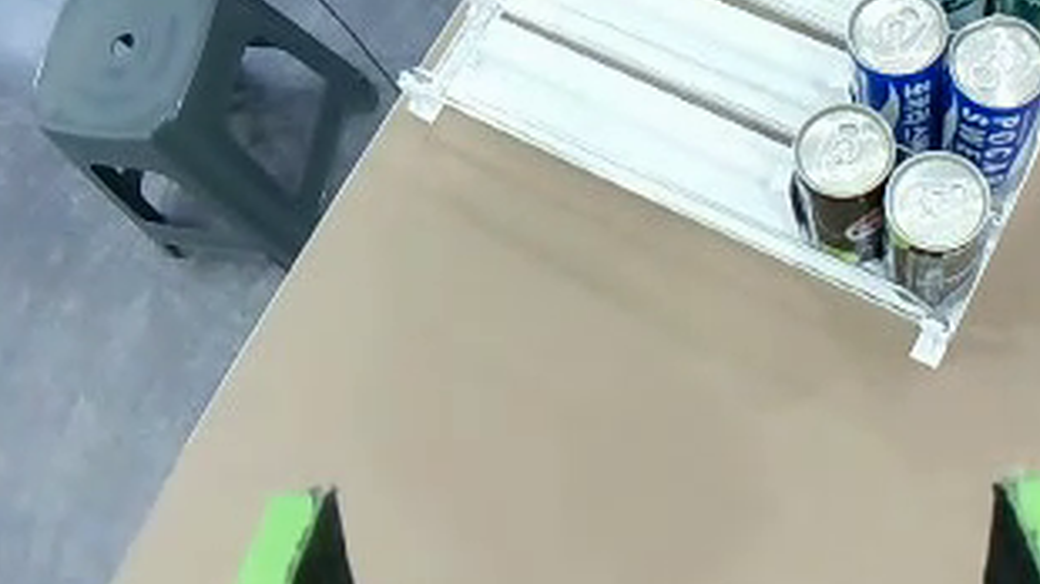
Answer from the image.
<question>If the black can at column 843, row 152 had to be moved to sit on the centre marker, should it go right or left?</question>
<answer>left</answer>
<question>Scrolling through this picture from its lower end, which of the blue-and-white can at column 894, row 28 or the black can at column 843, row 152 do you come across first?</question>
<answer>the black can</answer>
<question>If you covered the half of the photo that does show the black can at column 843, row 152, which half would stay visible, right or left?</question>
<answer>left</answer>
